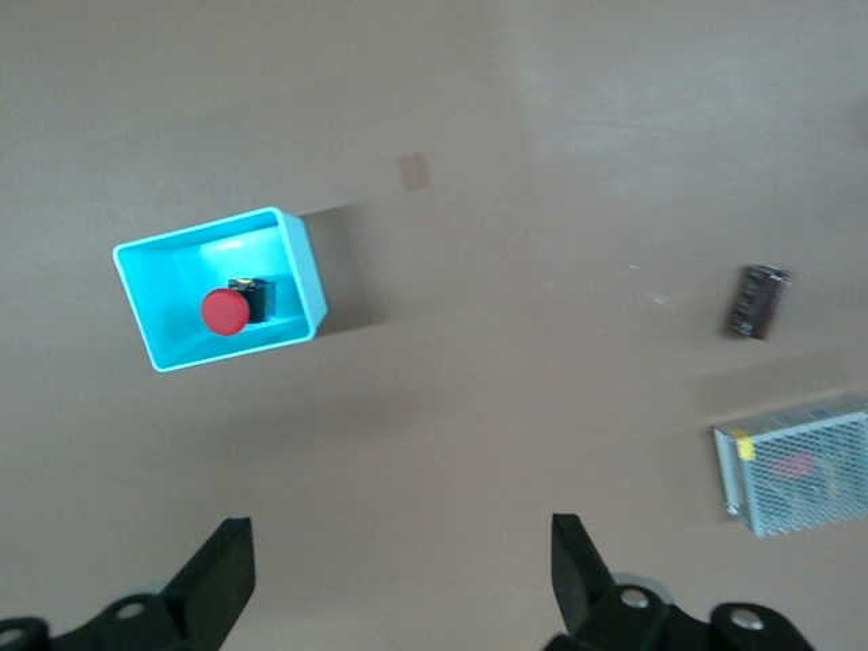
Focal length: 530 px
gripper opening for the red button seen at (224, 305): 4 cm
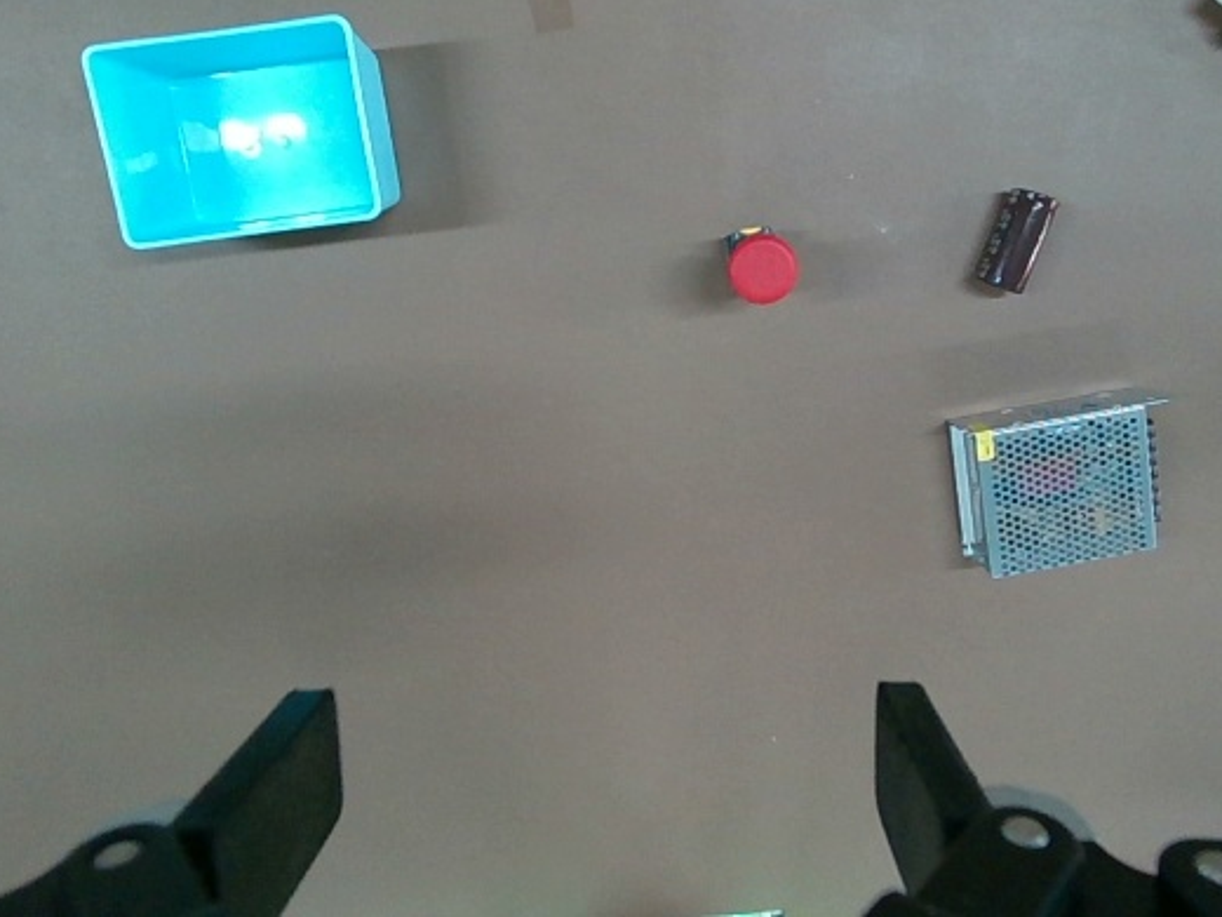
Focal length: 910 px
gripper opening for the red cap: 4 cm
